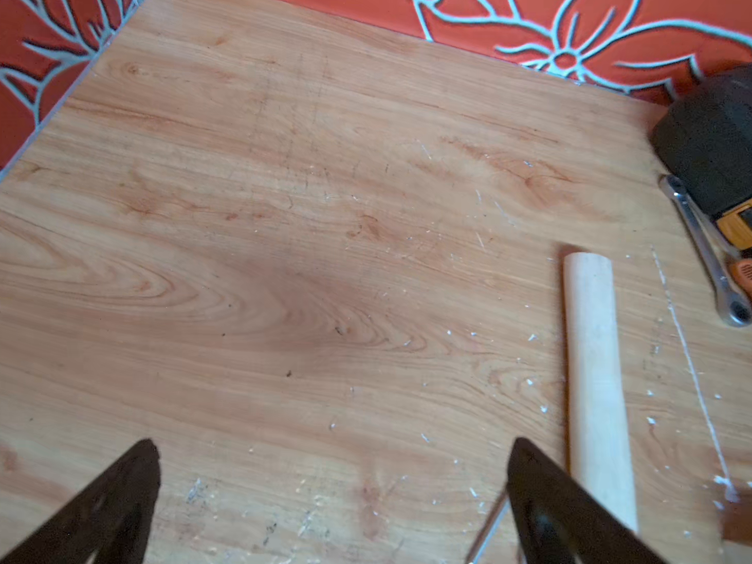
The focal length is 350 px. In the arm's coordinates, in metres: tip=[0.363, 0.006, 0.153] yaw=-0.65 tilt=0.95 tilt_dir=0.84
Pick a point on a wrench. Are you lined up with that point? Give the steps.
Wrench: pixel (736, 313)
Where the gripper would land if lowered straight down: (311, 454)
Error right in the picture ≈ 0.345 m
Error up in the picture ≈ 0.094 m
Picture right, in the arm's axes = (cos(yaw), sin(yaw)) = (cos(-0.65), sin(-0.65)) = (0.796, -0.605)
Picture up, in the arm's axes = (-sin(yaw), cos(yaw)) = (0.605, 0.796)
Move = error right * picture right + error up * picture up = 0.345 * (0.796, -0.605) + 0.094 * (0.605, 0.796) = (0.331, -0.134) m
Goal = tip + move = (0.363, 0.006) + (0.331, -0.134) = (0.694, -0.128) m
Length of the move = sqrt(0.331^2 + (-0.134)^2) = 0.357 m
Lined up (within 0.02 m)? 0.357 >= 0.02, so no
